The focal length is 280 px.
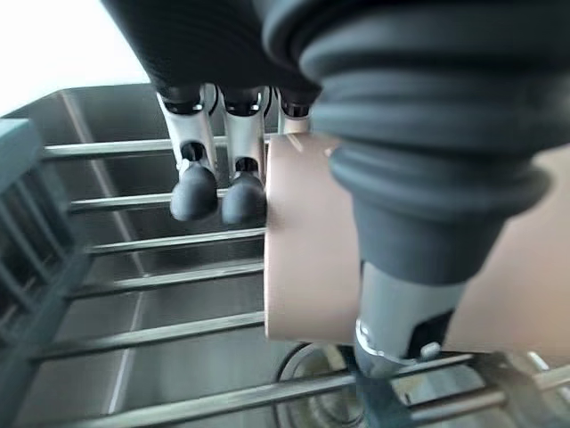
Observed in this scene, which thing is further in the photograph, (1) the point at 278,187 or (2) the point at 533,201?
(1) the point at 278,187

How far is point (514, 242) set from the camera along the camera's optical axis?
0.341ft

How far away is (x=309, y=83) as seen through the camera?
0.092 meters

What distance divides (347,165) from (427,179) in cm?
1.7

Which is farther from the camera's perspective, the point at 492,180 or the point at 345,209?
the point at 345,209

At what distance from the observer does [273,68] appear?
7.6 centimetres

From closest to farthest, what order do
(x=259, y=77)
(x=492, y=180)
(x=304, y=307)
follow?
1. (x=492, y=180)
2. (x=259, y=77)
3. (x=304, y=307)

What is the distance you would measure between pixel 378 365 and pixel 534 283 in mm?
75

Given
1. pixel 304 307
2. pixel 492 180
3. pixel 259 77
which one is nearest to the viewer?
pixel 492 180

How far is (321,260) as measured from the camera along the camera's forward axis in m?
0.096

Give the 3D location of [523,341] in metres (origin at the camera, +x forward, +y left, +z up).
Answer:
(0.103, -0.088, -0.042)

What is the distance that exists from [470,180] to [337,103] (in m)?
0.028

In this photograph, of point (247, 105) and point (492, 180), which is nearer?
point (492, 180)

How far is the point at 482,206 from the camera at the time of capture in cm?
4.7

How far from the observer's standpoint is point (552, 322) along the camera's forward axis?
0.104 meters

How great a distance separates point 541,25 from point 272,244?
0.275 ft

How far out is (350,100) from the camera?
0.053m

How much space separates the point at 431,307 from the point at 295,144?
0.076 metres

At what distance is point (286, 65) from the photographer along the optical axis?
0.209 feet

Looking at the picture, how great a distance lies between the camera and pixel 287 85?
0.281ft

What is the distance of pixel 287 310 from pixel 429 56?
8.5 centimetres

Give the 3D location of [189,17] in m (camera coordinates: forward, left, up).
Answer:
(0.062, 0.022, 0.047)

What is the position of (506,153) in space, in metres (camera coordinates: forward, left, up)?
(0.045, -0.035, 0.012)
